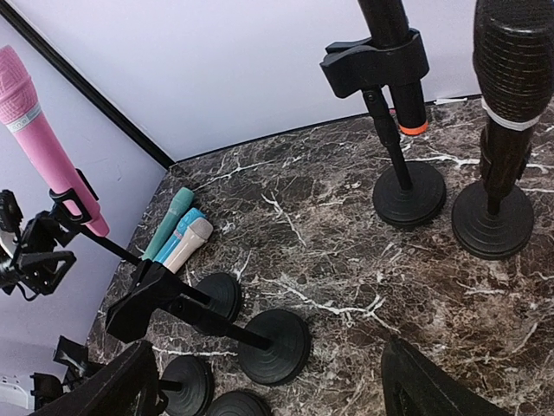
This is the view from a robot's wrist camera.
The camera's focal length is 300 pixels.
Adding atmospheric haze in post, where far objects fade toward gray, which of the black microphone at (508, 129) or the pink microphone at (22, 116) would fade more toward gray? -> the pink microphone
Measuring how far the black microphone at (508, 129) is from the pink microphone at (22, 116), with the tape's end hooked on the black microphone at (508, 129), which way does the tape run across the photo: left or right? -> left
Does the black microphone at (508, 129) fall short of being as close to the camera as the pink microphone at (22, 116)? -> no
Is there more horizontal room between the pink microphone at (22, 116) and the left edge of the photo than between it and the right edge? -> no
